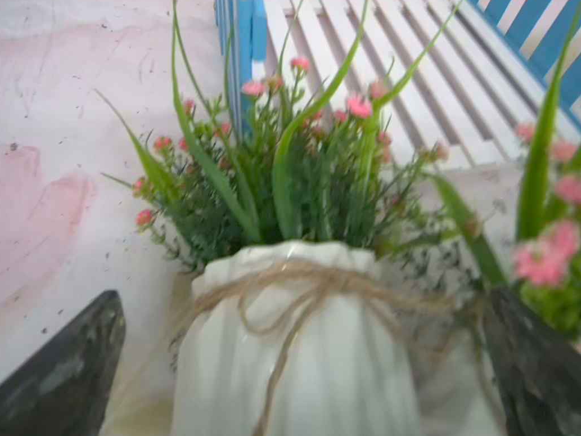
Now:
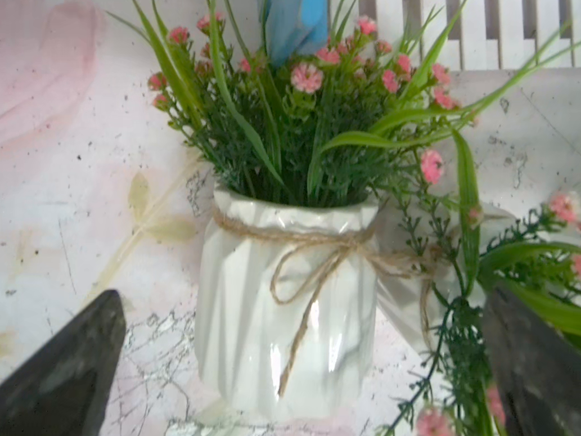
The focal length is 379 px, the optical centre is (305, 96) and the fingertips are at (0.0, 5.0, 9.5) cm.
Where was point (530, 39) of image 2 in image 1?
[489, 141]
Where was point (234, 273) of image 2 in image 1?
[209, 340]
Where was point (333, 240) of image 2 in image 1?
[317, 271]
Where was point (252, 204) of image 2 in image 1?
[226, 260]
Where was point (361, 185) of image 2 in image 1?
[356, 232]
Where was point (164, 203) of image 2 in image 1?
[140, 378]
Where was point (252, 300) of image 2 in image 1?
[231, 360]
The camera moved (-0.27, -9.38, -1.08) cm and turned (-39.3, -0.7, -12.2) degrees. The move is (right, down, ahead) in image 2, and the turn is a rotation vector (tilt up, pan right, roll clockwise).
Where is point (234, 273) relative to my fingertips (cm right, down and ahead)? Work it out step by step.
Match in image 1: (209, 340)
Lens distortion: small
Without the rotation = (209, 340) rotated by (39.3, 0.7, 12.2) degrees = (211, 33)
Disparity in y = 33 − 273 = -240 px
Pixels from centre = 33 − 96 = -63 px
Depth = (focal length × move down − pixels from centre × move ahead) / disparity = (379 × (-9.38) − (-63) × (-1.08)) / (-240) = (-3555.02 − 68.04) / (-240) = -3623.06 / (-240) = 15.1 cm
Right of the camera ≈ -2.8 cm
Down from the camera ≈ 6.6 cm
From the fingertips = (right, down, depth) − fingertips = (-2.8, 6.6, 15.1) − (0.0, 5.0, 9.5) = (-2.8, 1.6, 5.6) cm
Between the fingers? no
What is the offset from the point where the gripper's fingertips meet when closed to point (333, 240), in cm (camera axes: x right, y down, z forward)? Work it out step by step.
Match in image 1: (317, 271)
Lens distortion: small
Without the rotation = (317, 271) rotated by (39.3, 0.7, 12.2) degrees = (313, -1)
Disparity in y = -1 − 240 = -241 px
Pixels from centre = -1 − 96 = -97 px
Depth = (focal length × move down − pixels from centre × move ahead) / disparity = (379 × (-9.38) − (-97) × (-1.08)) / (-241) = (-3555.02 − 104.76) / (-241) = -3659.78 / (-241) = 15.2 cm
Right of the camera ≈ 1.2 cm
Down from the camera ≈ 5.4 cm
From the fingertips = (right, down, depth) − fingertips = (1.2, 5.4, 15.2) − (0.0, 5.0, 9.5) = (1.2, 0.4, 5.7) cm
Between the fingers? no
